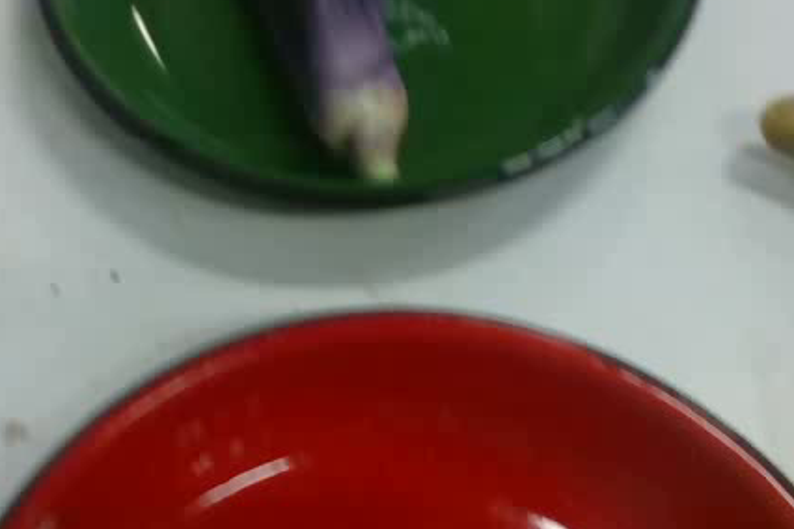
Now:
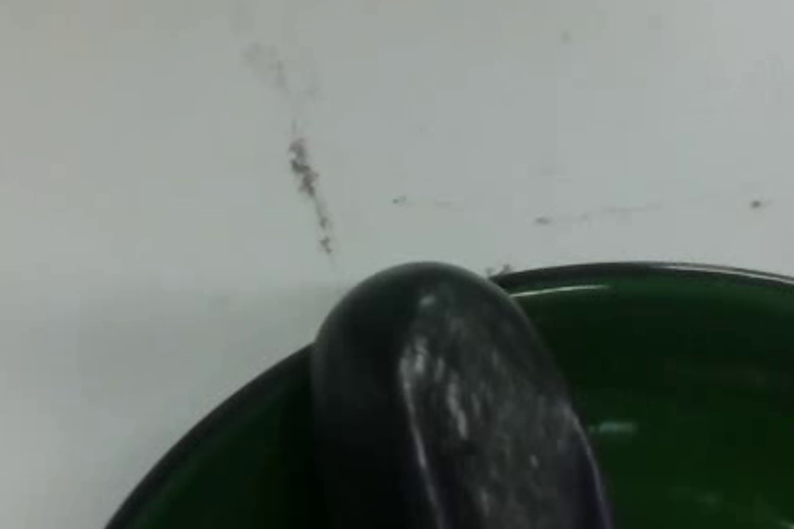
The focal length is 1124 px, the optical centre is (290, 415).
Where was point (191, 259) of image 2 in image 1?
out of view
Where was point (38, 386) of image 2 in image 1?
out of view
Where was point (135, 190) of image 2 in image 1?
out of view
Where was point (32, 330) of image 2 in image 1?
out of view
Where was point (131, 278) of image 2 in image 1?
out of view
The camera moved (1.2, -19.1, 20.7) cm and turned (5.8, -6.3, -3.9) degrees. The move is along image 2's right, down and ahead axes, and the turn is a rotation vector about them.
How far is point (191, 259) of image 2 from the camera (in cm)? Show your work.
Match in image 1: out of view, so can't triangulate
Estimated depth ≈ 27.1 cm
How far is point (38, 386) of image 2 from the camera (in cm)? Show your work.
Match in image 1: out of view, so can't triangulate
Estimated depth ≈ 25.8 cm
